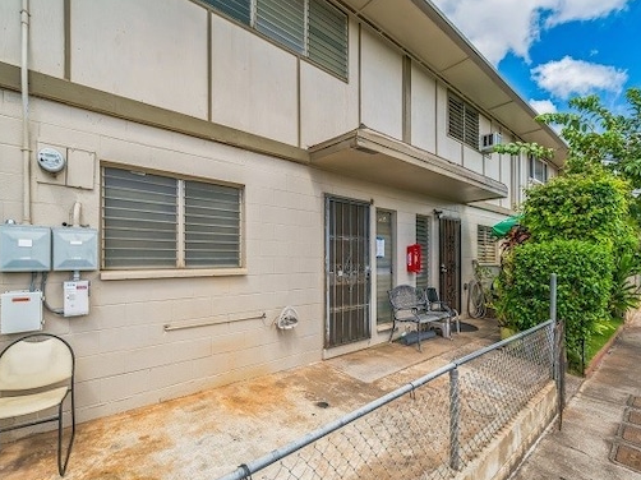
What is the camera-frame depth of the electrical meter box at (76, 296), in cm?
289.1
